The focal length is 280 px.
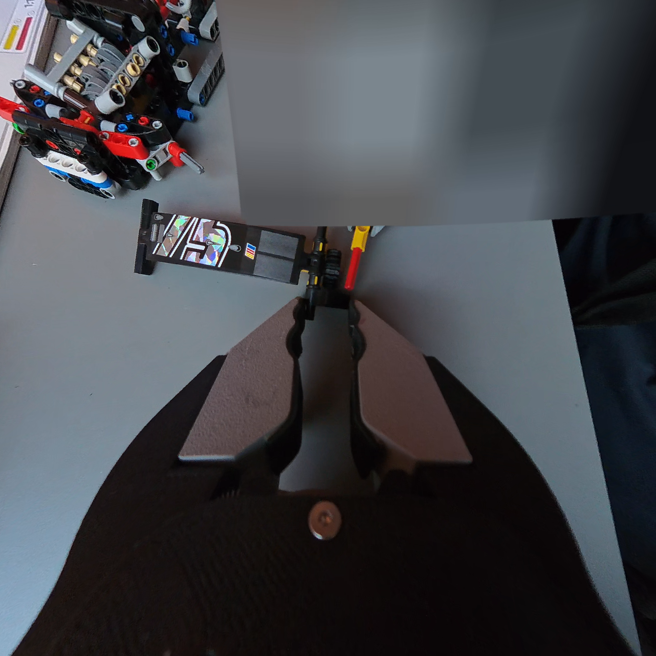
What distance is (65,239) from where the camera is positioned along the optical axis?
0.520 ft

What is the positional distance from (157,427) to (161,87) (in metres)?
0.211

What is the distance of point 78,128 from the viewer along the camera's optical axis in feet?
0.447

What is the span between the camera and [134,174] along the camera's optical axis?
0.159 metres

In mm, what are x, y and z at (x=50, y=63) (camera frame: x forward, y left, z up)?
(190, 192, 183)

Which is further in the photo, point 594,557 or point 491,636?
point 594,557

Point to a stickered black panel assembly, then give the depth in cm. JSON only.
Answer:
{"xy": [220, 245], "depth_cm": 13.4}

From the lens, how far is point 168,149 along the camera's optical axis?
0.157 meters

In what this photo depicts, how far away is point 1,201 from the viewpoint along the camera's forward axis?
0.162 m

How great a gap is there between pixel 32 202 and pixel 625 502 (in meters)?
0.419

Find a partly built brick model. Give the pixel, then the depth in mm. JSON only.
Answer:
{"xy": [92, 106], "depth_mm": 148}

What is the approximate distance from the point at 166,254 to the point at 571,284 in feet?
0.847

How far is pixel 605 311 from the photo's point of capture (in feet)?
0.525

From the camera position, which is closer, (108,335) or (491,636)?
(491,636)

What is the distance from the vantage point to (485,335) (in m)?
0.155

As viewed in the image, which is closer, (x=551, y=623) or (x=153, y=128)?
(x=551, y=623)

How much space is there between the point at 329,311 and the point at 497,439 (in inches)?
4.06

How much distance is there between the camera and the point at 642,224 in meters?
0.168

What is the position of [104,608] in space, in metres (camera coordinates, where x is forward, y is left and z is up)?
(0.040, 0.033, -0.041)
